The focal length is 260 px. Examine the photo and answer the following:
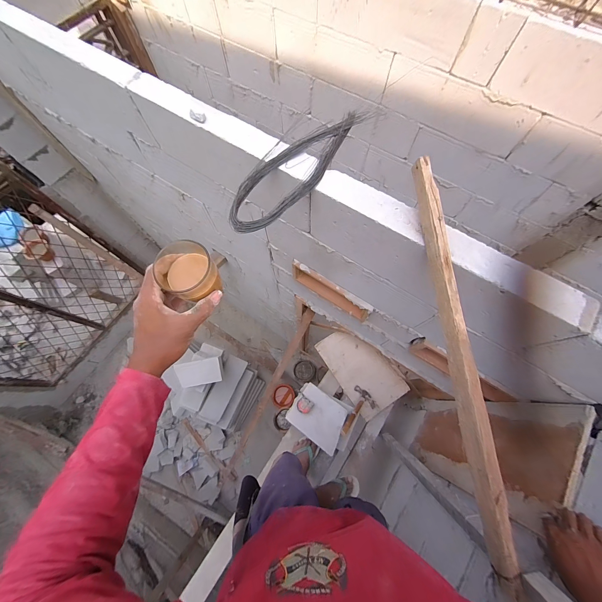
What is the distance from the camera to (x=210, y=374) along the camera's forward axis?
2378 millimetres

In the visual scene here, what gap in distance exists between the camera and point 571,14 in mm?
774

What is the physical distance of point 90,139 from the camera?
4.037ft

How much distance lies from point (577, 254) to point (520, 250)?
218mm

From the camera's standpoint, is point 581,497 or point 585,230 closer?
point 581,497

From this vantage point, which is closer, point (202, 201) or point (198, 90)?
point (202, 201)

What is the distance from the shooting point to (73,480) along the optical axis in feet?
0.89

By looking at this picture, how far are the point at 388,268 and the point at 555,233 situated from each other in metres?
1.18

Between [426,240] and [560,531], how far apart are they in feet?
1.98

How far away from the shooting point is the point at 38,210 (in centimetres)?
189.8

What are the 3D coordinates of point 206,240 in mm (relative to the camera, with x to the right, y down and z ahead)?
(-539, -343, 1478)

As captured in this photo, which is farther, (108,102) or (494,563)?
(108,102)

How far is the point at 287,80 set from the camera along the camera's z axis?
140.9cm

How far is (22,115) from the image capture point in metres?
1.57

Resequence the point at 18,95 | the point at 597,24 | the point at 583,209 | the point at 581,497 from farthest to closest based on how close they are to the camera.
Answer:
the point at 18,95
the point at 583,209
the point at 597,24
the point at 581,497

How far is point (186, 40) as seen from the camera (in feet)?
5.21

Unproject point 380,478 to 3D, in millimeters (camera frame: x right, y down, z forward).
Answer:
(460, 1033, 1513)

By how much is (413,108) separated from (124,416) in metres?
1.50

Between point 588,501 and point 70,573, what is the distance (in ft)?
2.92

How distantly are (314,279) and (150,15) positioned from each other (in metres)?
2.00

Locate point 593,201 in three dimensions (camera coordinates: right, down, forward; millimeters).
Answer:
(1214, -416, 1082)

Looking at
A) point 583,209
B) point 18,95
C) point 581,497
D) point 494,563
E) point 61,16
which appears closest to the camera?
point 494,563

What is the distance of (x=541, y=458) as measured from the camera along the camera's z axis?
64.9cm
